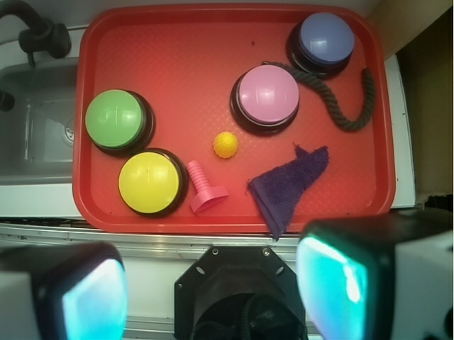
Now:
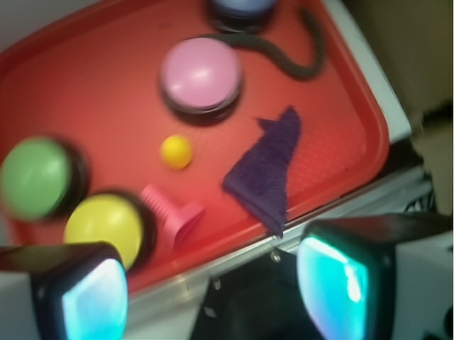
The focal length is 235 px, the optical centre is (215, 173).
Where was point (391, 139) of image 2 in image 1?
[393, 205]
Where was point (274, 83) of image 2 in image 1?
[320, 123]
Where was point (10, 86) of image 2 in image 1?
[115, 40]
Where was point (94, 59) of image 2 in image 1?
[190, 47]
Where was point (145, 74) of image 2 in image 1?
[224, 76]
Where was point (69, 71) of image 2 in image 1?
[167, 49]
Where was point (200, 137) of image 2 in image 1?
[246, 141]
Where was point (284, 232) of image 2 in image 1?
[279, 238]
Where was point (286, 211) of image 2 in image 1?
[289, 223]
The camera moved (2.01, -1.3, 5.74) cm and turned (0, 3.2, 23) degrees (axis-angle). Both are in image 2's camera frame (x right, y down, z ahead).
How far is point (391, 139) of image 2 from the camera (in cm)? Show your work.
Match in image 1: (393, 205)
Lens distortion: too large to triangulate
Estimated depth ≈ 26.2 cm
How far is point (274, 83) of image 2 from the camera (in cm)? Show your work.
Match in image 1: (320, 123)
Lens distortion: small
Without the rotation = (320, 123) rotated by (0, -3.2, -23) degrees = (278, 90)
Parallax in y = 90 − 83 = 7 px, too small to triangulate
Estimated depth ≈ 25.7 cm
